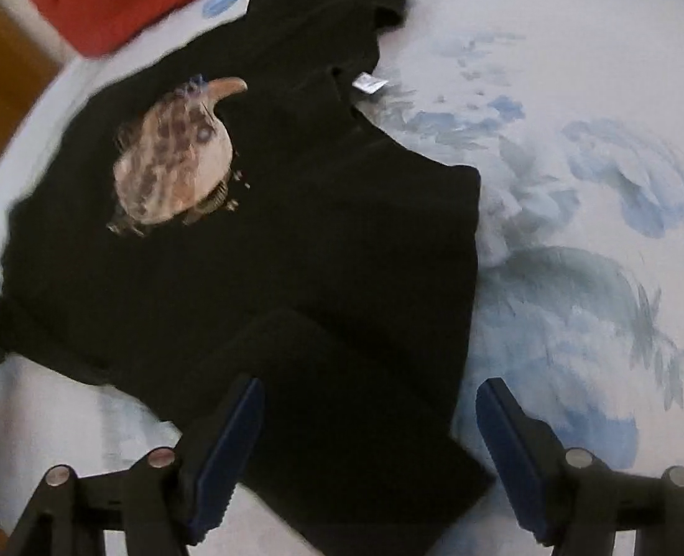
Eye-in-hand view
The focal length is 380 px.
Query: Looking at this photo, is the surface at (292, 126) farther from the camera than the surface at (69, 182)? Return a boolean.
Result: false
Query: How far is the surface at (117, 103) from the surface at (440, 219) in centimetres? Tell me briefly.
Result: ~40.7 cm
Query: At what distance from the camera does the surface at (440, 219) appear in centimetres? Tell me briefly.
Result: Depth: 17.3 cm.
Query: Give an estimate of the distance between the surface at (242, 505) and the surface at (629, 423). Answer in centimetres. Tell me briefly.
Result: Looks like 18.7 cm.
